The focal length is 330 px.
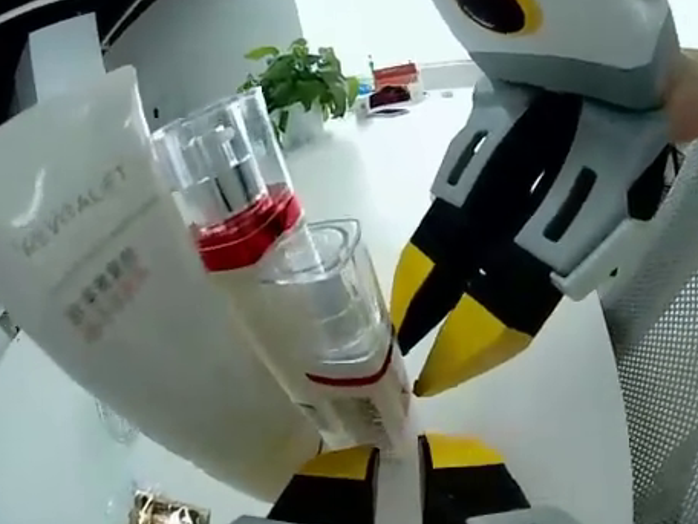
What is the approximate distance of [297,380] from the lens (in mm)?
104

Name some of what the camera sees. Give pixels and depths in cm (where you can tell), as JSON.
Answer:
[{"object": "white REVITALIFT tube", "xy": [86, 282]}, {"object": "red collar", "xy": [247, 235], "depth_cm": 9.3}, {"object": "potted plant", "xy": [300, 75], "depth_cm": 76.9}]

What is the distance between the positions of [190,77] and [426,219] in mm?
3120

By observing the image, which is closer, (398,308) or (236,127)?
(236,127)

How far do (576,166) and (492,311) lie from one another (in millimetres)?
54

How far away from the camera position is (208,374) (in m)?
0.08

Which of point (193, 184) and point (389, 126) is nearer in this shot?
point (193, 184)

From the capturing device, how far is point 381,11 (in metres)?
1.75

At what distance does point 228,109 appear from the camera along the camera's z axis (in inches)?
3.30

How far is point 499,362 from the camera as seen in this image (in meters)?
0.09

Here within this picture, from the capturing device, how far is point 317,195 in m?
0.48

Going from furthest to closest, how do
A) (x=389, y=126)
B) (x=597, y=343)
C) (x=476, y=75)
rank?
(x=476, y=75) → (x=389, y=126) → (x=597, y=343)

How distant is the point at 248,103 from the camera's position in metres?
0.09

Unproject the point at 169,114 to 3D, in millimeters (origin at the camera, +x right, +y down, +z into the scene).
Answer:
(-1784, -1448, 2561)

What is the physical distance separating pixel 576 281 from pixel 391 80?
1.54 m

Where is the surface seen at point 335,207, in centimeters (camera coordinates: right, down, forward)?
(-1.8, -7.1, 42.1)

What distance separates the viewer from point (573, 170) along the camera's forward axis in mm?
78

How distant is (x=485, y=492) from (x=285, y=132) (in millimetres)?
945
